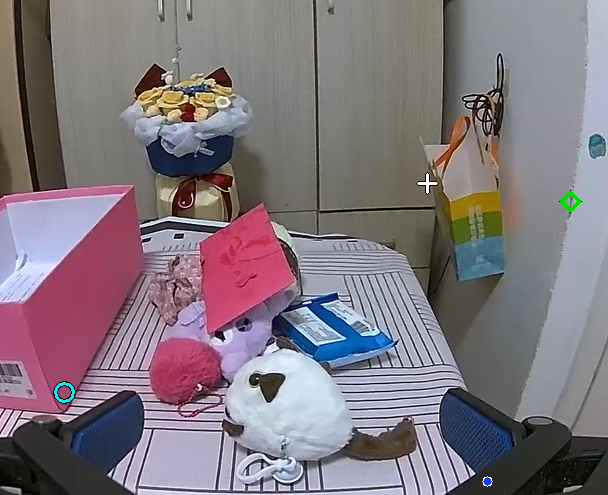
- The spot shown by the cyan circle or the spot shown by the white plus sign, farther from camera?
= spot shown by the white plus sign
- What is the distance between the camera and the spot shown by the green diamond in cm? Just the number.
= 62.6
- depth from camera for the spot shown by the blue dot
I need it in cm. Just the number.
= 6.1
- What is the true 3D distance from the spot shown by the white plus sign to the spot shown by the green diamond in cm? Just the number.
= 66.8
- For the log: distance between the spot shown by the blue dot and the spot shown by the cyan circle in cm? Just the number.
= 36.6
